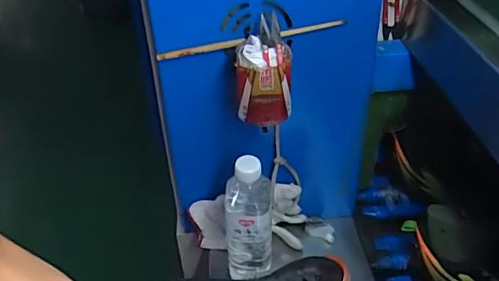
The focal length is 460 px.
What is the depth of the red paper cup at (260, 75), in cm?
54.9
